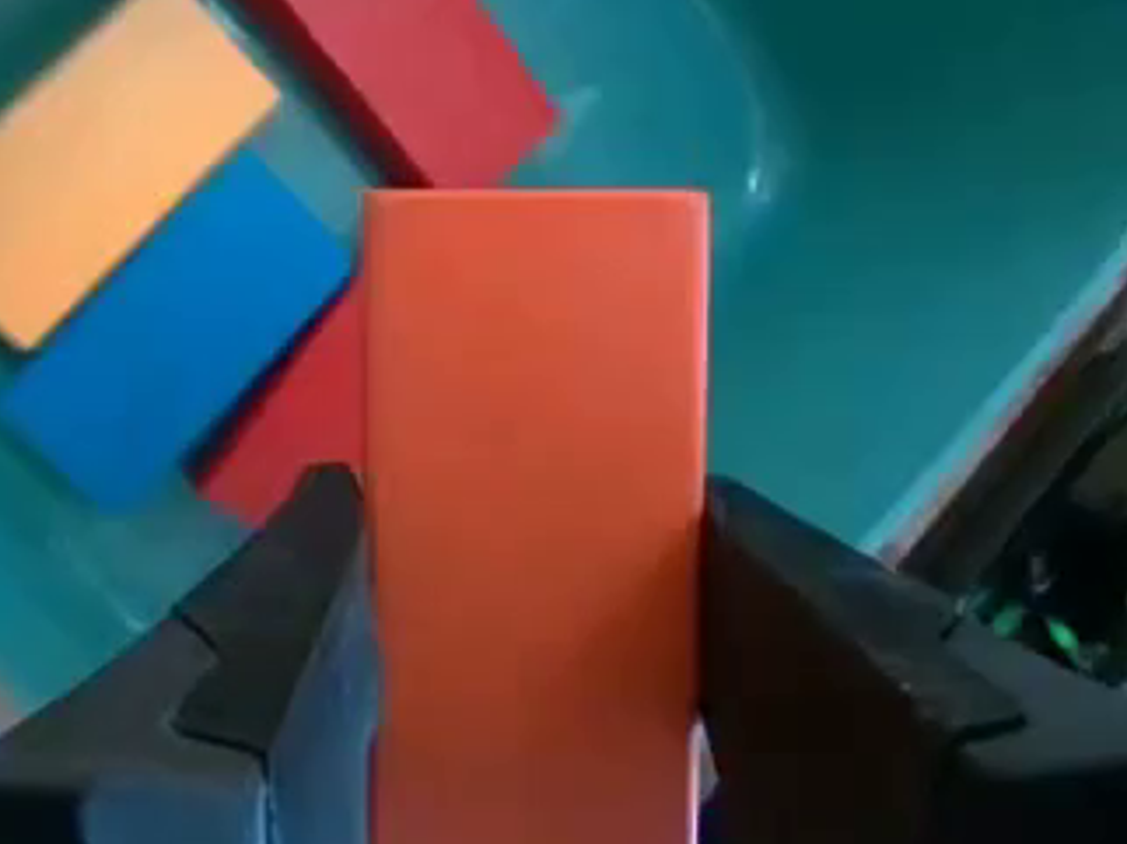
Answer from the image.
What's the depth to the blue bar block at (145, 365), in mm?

The camera is 187 mm from the blue bar block at (145, 365).

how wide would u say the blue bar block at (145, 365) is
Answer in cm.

2.9 cm

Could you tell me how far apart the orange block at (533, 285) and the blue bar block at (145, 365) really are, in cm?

That's roughly 11.2 cm.

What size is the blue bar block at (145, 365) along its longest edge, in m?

0.060 m or so.

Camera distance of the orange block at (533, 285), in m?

0.090 m, roughly.

